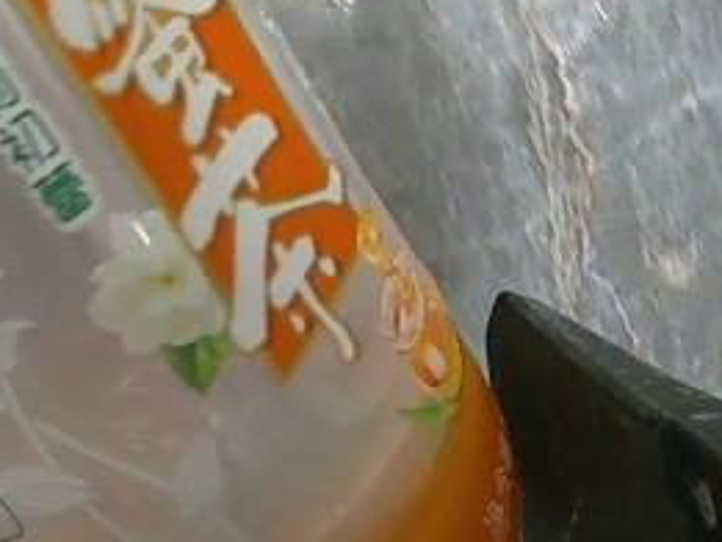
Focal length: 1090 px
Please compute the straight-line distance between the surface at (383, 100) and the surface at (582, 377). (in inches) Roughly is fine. About 2 inches.
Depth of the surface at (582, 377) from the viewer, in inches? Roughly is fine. Its depth is about 5 inches.
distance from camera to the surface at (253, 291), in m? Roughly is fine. Maybe 0.09 metres.
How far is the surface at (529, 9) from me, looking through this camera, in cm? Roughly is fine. 15 centimetres, roughly.
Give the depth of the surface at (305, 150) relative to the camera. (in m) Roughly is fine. The depth is 0.10 metres.
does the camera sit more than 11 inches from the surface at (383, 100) nope
